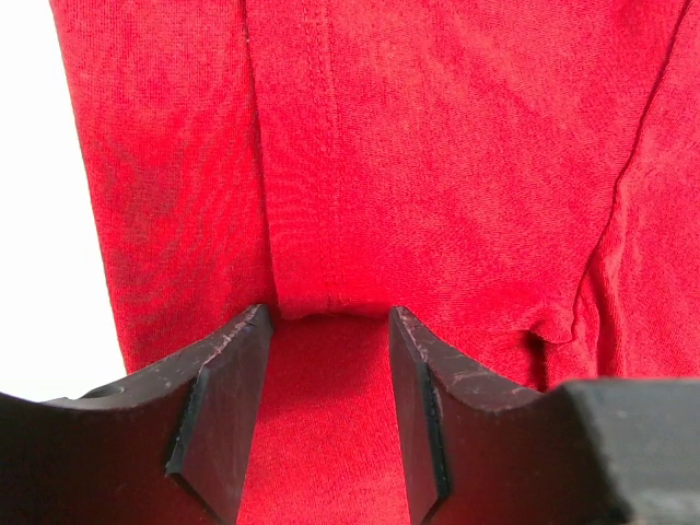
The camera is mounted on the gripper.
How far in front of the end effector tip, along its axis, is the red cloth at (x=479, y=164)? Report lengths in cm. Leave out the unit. 4.3
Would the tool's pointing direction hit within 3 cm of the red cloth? no
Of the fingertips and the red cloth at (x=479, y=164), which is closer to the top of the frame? the red cloth at (x=479, y=164)
